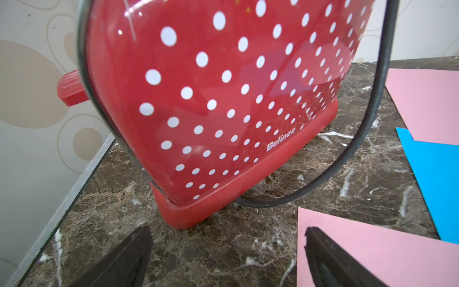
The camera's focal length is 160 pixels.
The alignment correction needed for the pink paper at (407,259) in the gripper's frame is 160 mm right and 62 mm down.
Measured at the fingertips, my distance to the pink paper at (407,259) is 173 mm.
